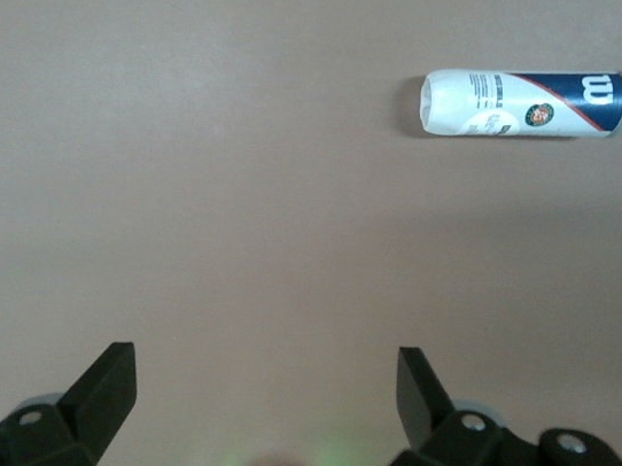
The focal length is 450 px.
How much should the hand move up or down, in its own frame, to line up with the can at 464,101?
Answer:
Up 14.5cm.
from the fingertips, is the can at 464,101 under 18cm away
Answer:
No.
